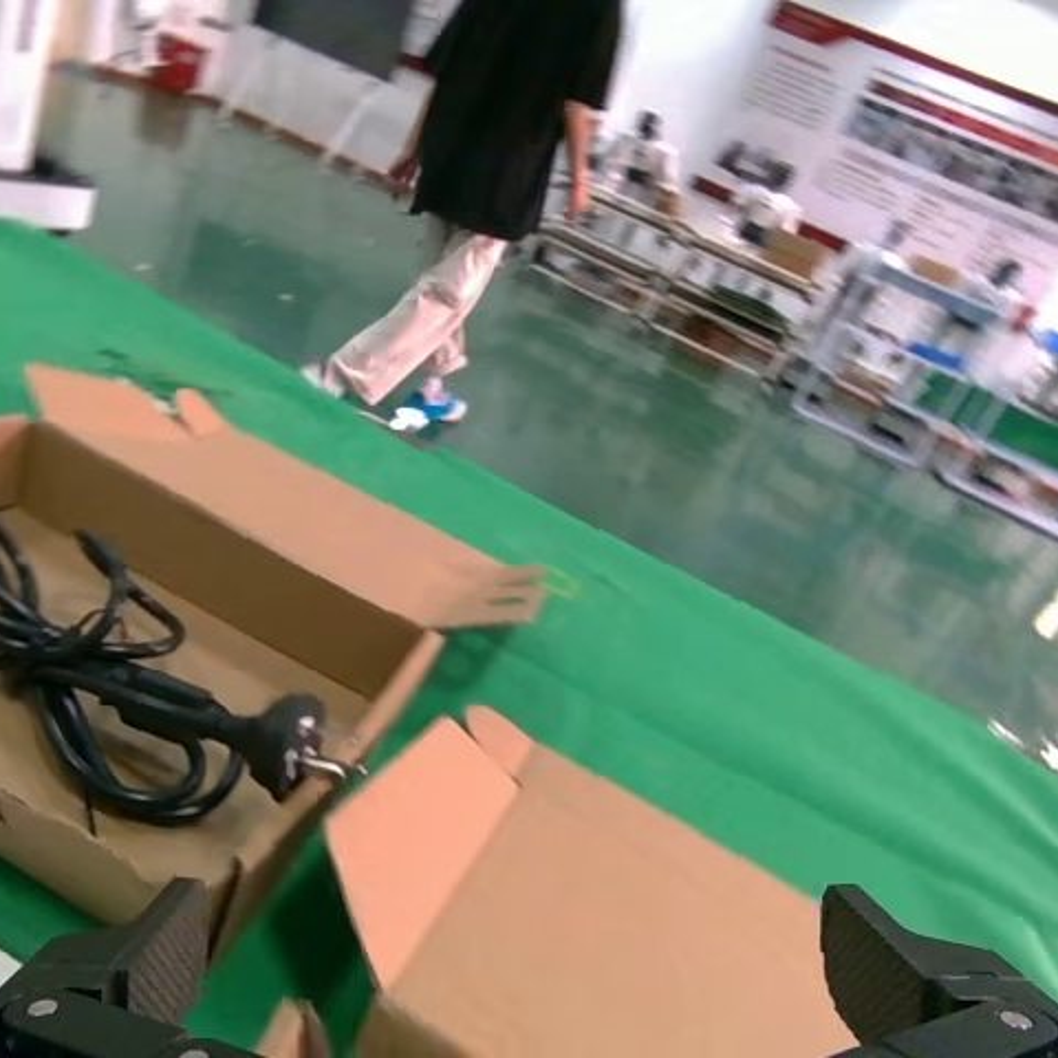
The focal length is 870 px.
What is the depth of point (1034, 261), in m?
5.619
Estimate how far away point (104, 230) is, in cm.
392.6
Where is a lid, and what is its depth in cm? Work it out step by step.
Location: (373, 549)
Endpoints: (30, 368), (527, 621)
Apparent size = sqrt((527 - 30)^2 + (621 - 368)^2) = 558 px
Actual size ≈ 31.1 cm
Depth = focal length * actual size / apparent size = 870 * 31.1 / 558 = 48.5 cm
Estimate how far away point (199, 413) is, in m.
0.644
